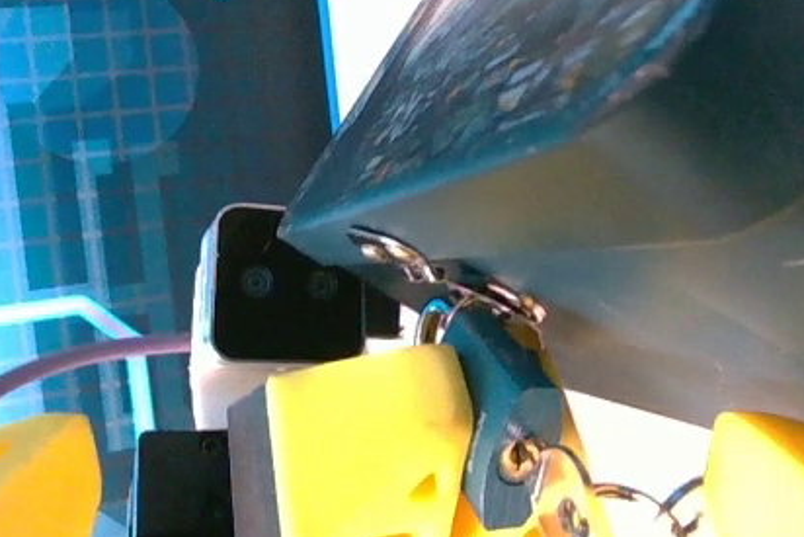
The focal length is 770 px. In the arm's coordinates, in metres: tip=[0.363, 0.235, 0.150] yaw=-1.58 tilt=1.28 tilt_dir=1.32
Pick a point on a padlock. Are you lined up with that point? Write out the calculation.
Padlock: pixel (500, 416)
Going straight down, the gripper lands: right of the image
Offset right in the image ~ -0.012 m
Offset up in the image ~ -0.006 m
Image right, in the arm's axes = (cos(yaw), sin(yaw)) = (cos(-1.58), sin(-1.58)) = (-0.009, -1.000)
Image up, in the arm's axes = (-sin(yaw), cos(yaw)) = (1.000, -0.009)
Move = offset right * image right + offset up * image up = -0.012 * (-0.009, -1.000) + (-0.006) * (1.000, -0.009) = (-0.006, 0.012) m
New position = tip + move = (0.363, 0.235) + (-0.006, 0.012) = (0.357, 0.247) m
Length of the move = sqrt((-0.006)**2 + 0.012**2) = 0.013 m
Lined up (within 0.02 m)? 0.013 < 0.02, so yes
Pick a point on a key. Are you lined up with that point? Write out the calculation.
Key: pixel (559, 528)
Going straight down, the gripper lands: right of the image
Offset right in the image ~ -0.012 m
Offset up in the image ~ -0.028 m
Image right, in the arm's axes = (cos(yaw), sin(yaw)) = (cos(-1.58), sin(-1.58)) = (-0.009, -1.000)
Image up, in the arm's axes = (-sin(yaw), cos(yaw)) = (1.000, -0.009)
Move = offset right * image right + offset up * image up = -0.012 * (-0.009, -1.000) + (-0.028) * (1.000, -0.009) = (-0.028, 0.012) m
New position = tip + move = (0.363, 0.235) + (-0.028, 0.012) = (0.335, 0.247) m
Length of the move = sqrt((-0.028)**2 + 0.012**2) = 0.030 m
Lined up (within 0.02 m)? 0.030 >= 0.02, so no
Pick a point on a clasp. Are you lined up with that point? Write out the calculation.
Clasp: pixel (414, 264)
Going straight down, the gripper lands: right of the image
Offset right in the image ~ -0.034 m
Offset up in the image ~ 0.010 m
Image right, in the arm's axes = (cos(yaw), sin(yaw)) = (cos(-1.58), sin(-1.58)) = (-0.009, -1.000)
Image up, in the arm's axes = (-sin(yaw), cos(yaw)) = (1.000, -0.009)
Move = offset right * image right + offset up * image up = -0.034 * (-0.009, -1.000) + 0.010 * (1.000, -0.009) = (0.010, 0.034) m
New position = tip + move = (0.363, 0.235) + (0.010, 0.034) = (0.373, 0.269) m
Length of the move = sqrt(0.010**2 + 0.034**2) = 0.035 m
Lined up (within 0.02 m)? 0.035 >= 0.02, so no
